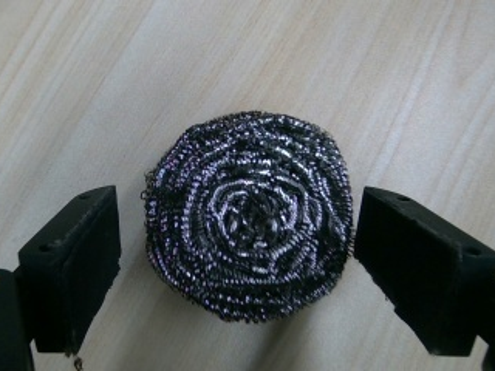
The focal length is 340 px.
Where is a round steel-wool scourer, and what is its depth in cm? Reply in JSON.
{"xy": [246, 195], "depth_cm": 8.5}
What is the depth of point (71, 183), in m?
0.123
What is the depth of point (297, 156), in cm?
8.7
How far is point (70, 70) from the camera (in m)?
0.128
